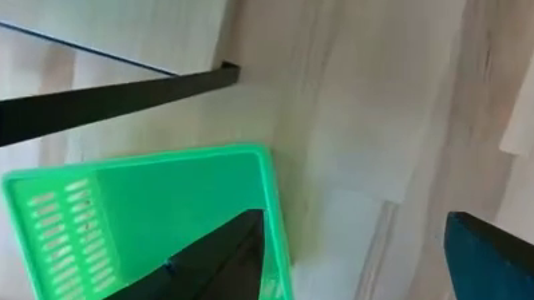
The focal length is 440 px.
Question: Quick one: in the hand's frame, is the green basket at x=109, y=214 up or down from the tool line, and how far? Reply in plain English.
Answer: The gripper's vertical error to the green basket at x=109, y=214, expressed in its own frame, is 82 mm down.

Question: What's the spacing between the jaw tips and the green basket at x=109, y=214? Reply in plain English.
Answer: The gap from the gripper tips to the green basket at x=109, y=214 is around 242 mm.

